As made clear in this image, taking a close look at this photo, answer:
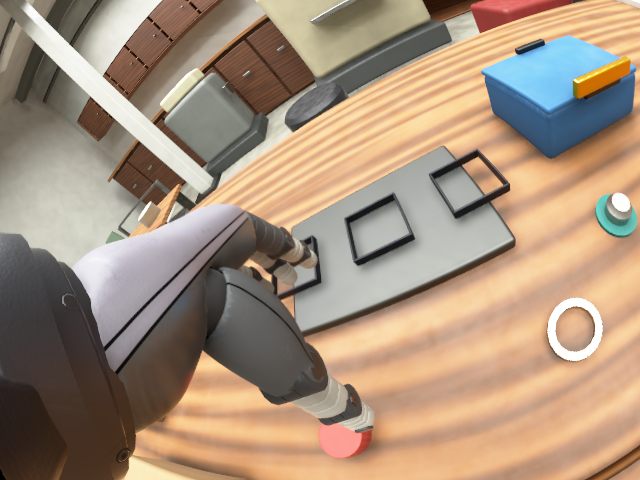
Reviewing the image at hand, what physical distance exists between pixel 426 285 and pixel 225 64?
4.068 meters

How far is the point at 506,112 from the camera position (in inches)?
10.80

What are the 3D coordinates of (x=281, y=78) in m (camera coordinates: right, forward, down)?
(-0.548, 3.391, -2.301)

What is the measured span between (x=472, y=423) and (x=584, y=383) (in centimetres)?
10.0

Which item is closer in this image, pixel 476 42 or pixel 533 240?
pixel 533 240

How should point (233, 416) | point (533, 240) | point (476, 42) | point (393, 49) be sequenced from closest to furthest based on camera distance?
point (533, 240) → point (233, 416) → point (476, 42) → point (393, 49)

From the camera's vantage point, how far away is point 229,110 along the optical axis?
292.4 cm

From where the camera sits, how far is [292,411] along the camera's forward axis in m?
0.257

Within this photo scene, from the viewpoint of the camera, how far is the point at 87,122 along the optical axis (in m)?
3.494

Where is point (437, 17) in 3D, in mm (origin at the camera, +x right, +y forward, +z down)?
(1682, 2727, -3186)

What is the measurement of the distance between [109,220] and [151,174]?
1314mm

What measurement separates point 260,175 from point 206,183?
2989mm

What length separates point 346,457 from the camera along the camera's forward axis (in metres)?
0.181

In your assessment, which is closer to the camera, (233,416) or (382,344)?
(382,344)

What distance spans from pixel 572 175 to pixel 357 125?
402 millimetres

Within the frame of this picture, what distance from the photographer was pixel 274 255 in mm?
165

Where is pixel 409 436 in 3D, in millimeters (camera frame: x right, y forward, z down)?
(77, 182, 168)

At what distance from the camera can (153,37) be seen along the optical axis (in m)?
2.800

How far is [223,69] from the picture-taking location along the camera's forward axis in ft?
10.389

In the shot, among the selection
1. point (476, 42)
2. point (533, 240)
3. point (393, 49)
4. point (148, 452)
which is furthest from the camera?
point (393, 49)

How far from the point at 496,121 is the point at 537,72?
0.105 meters

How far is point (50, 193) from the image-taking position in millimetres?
3117

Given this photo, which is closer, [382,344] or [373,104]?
[382,344]
